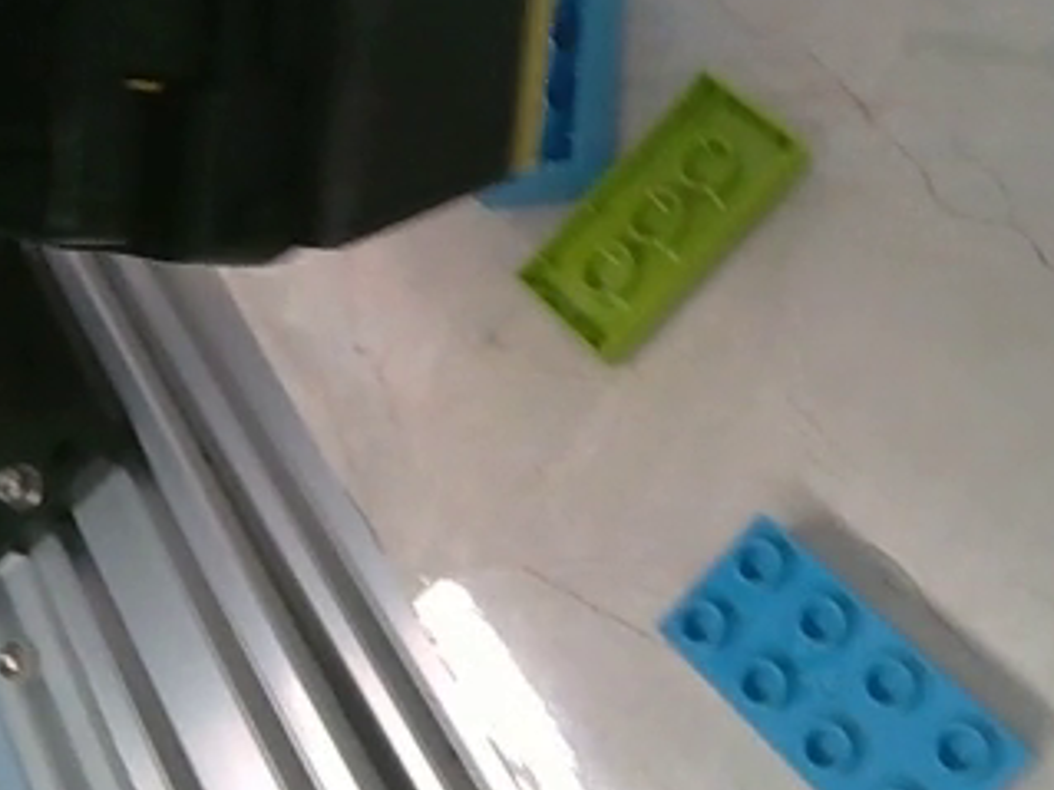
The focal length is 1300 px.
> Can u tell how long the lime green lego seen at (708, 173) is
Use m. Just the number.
0.061
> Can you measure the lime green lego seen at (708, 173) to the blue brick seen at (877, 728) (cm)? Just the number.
12.4
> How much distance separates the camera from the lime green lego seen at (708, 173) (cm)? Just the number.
28.9
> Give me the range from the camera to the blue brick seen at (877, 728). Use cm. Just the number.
23.3
